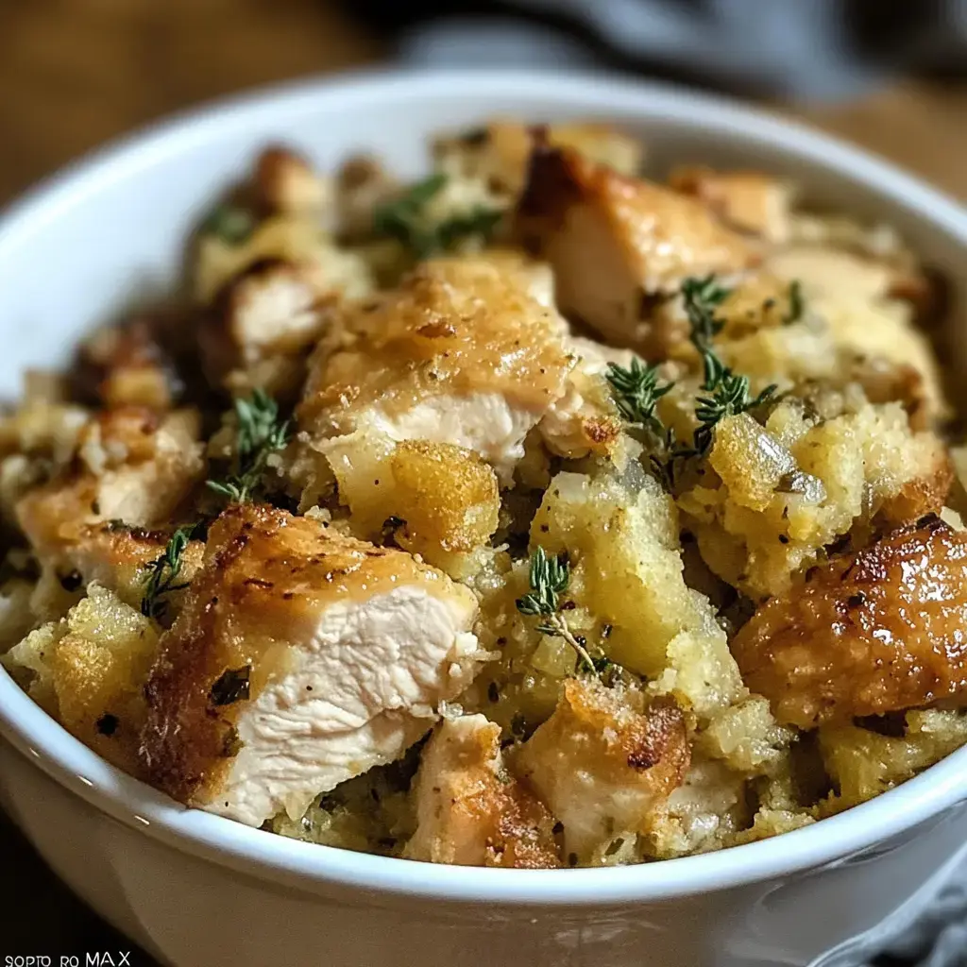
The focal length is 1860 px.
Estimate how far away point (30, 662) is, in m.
0.305
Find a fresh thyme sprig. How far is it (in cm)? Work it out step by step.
Position in the image: (714, 365)
Edges: (702, 279), (710, 449)
Apparent span = √((710 − 702)² + (449 − 279)²) = 170 px
Real span ≈ 3.0 cm
Distance = focal length × real span ÷ apparent span = 1860 × 3.0 ÷ 170 = 32.8 cm
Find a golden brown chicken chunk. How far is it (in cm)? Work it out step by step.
Position in the image: (298, 665)
Edges: (145, 766), (438, 571)
Apparent span = √((438 − 145)² + (766 − 571)²) = 352 px
Real span ≈ 5.3 cm
Distance = focal length × real span ÷ apparent span = 1860 × 5.3 ÷ 352 = 28.0 cm
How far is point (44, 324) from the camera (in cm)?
40.1
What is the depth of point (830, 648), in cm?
29.0
